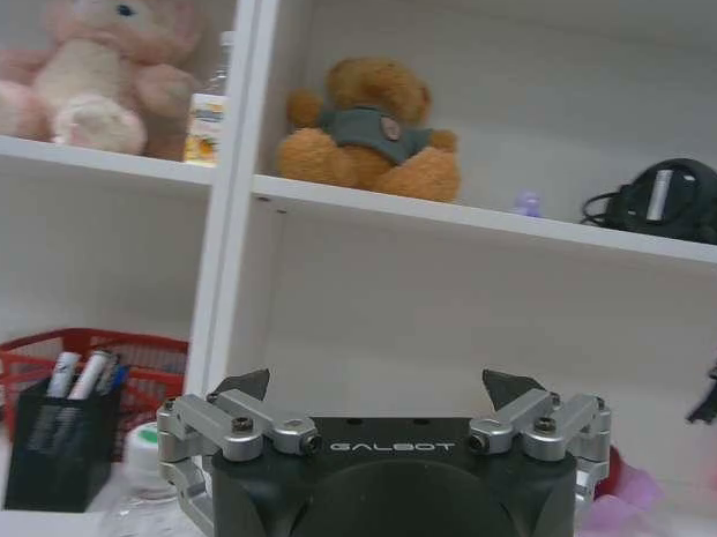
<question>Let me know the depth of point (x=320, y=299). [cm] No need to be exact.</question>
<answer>69 centimetres</answer>
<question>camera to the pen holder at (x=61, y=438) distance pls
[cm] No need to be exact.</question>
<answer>42 centimetres</answer>
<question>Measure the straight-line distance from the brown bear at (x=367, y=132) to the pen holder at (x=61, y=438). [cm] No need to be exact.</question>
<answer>46 centimetres</answer>
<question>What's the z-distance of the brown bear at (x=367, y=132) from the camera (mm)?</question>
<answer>554 millimetres</answer>
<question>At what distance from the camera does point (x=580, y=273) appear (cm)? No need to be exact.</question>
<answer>69 centimetres</answer>
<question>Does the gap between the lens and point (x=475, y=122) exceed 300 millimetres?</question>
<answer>Yes</answer>
